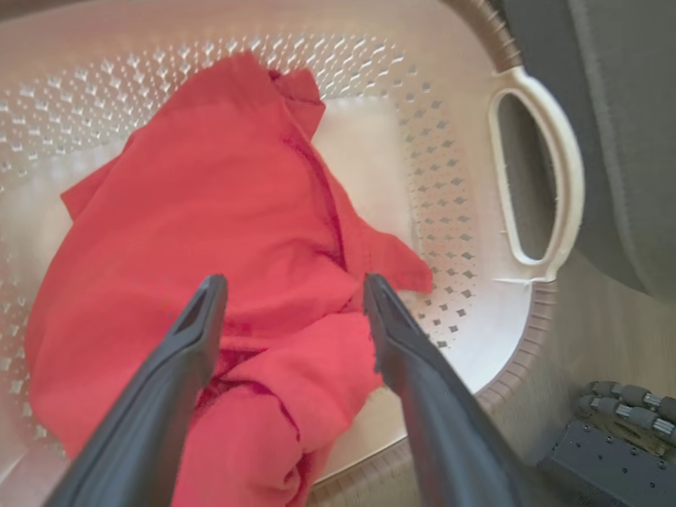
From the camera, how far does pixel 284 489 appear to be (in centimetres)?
14.3

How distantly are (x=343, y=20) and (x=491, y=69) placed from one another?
0.080m

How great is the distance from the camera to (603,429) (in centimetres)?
38.9

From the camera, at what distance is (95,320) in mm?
156

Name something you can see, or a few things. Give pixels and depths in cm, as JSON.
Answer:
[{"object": "clothing", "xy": [223, 232], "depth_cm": 18.6}, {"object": "basket", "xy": [461, 210], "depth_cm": 23.4}]

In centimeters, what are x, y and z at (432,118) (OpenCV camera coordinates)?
(5.9, -8.5, 22.0)

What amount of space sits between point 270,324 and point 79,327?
92 mm

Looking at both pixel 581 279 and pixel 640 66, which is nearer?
pixel 640 66

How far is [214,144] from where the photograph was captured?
0.185 metres

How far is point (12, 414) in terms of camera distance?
13.8cm

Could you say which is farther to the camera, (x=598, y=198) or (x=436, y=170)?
(x=598, y=198)

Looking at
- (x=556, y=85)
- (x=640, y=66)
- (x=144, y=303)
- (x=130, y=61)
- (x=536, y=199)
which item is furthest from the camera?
(x=536, y=199)

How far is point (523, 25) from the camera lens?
0.287 metres

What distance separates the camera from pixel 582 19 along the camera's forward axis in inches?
9.41

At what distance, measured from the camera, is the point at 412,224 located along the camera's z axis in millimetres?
274

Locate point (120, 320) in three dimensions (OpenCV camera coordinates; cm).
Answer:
(-10.7, 3.3, 16.0)

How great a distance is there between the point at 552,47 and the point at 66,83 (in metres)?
0.323

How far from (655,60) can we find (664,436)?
31.9cm
